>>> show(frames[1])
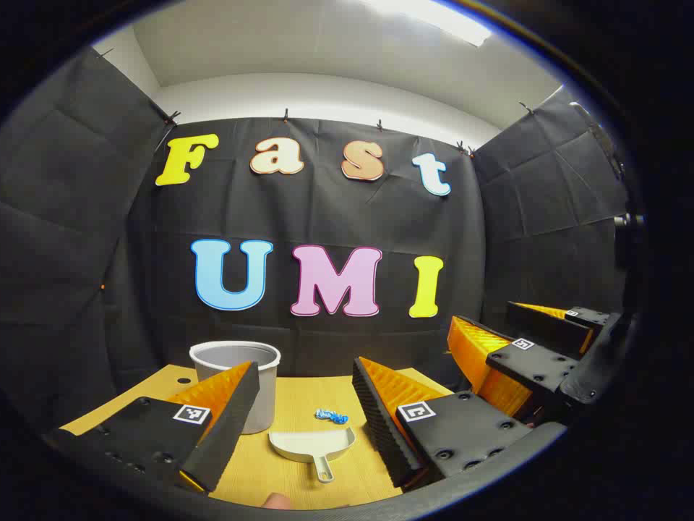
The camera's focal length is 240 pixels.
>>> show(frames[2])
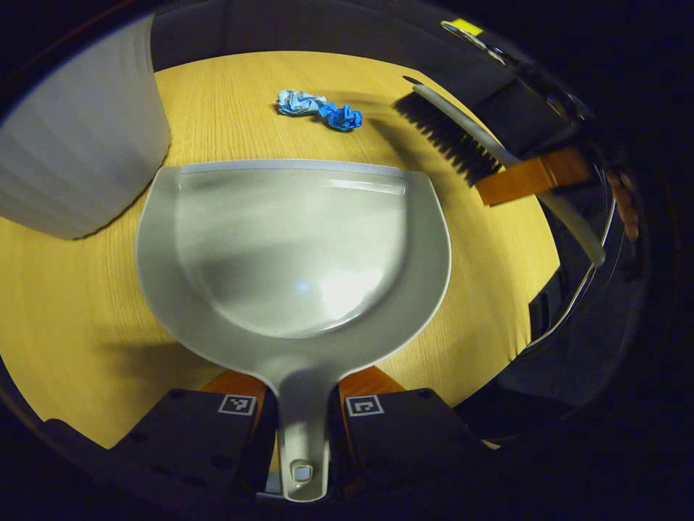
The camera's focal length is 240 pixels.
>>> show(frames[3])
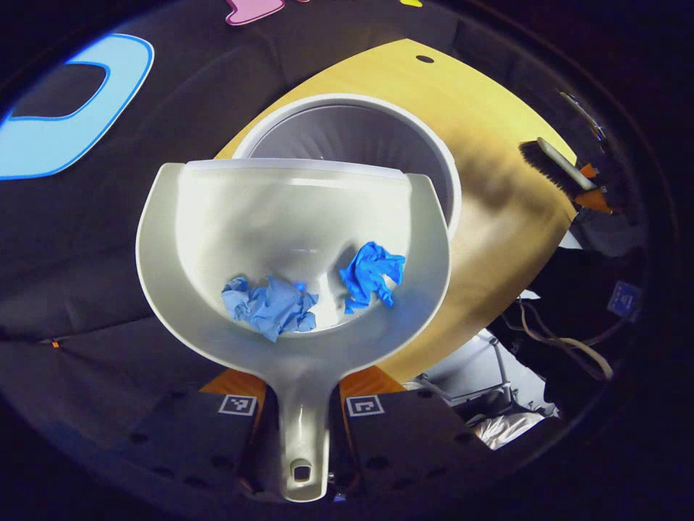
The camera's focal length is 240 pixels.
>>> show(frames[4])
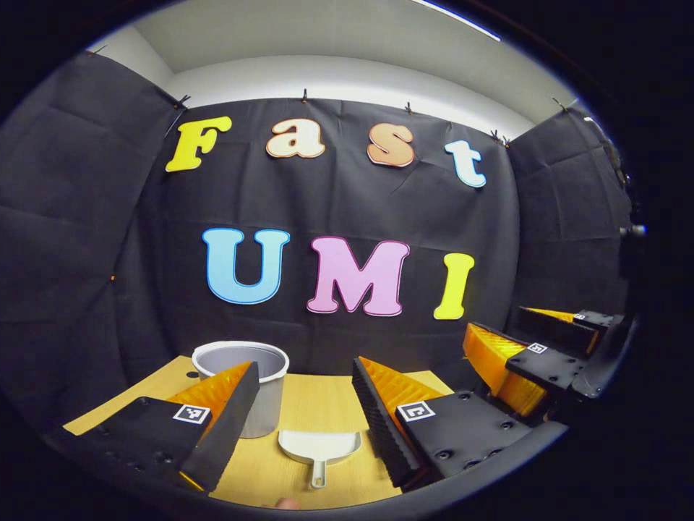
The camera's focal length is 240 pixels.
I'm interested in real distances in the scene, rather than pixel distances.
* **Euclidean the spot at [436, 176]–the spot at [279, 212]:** 22.3 inches
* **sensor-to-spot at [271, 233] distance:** 26.1 inches
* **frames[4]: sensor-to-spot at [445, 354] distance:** 28.4 inches
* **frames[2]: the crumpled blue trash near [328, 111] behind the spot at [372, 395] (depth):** 5.0 inches
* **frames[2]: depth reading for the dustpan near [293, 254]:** 6.2 inches
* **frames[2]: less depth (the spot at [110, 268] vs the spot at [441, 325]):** the spot at [110, 268]
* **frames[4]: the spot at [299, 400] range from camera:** 21.2 inches
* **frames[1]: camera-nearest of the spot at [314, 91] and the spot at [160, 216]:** the spot at [160, 216]
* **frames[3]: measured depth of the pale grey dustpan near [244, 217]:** 5.5 inches
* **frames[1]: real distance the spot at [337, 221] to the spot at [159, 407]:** 31.4 inches
